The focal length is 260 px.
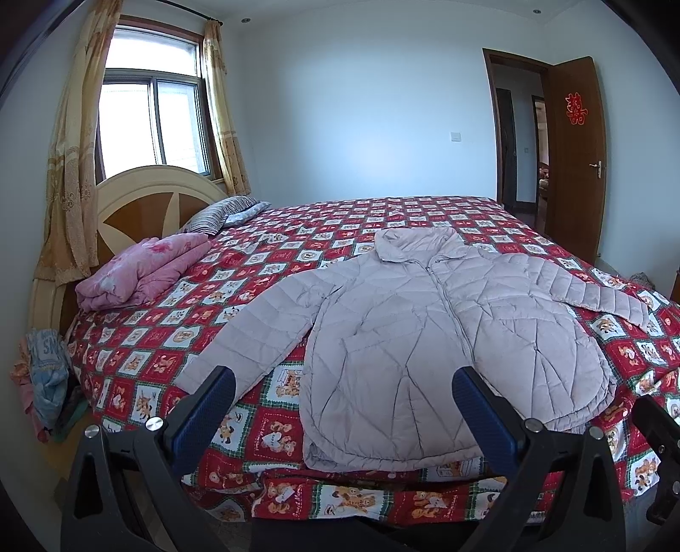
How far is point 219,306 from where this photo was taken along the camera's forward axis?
0.618m

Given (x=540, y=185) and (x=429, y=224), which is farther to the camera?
(x=540, y=185)

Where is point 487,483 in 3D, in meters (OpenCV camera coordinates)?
(0.179, 0.237, 0.221)

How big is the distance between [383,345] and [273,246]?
2.346ft

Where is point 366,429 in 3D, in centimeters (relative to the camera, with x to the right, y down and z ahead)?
(3.0, 17.4, 29.6)

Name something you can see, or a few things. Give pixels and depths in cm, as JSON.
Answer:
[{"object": "headboard", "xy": [140, 204], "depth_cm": 109.8}, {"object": "bed", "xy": [140, 361], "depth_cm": 43.2}]

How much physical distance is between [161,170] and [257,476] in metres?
1.694

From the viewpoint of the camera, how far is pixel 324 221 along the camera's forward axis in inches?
47.90

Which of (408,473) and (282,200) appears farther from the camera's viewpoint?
(282,200)

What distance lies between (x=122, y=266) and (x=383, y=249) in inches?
33.99

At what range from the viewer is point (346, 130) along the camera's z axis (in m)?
2.164

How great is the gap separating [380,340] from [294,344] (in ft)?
0.536

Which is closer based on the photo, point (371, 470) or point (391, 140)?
point (371, 470)

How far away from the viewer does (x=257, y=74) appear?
74.98 inches

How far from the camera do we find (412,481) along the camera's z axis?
0.887 feet

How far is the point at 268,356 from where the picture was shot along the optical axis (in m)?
0.440

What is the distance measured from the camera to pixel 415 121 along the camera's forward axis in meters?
2.014

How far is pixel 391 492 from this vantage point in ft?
0.784
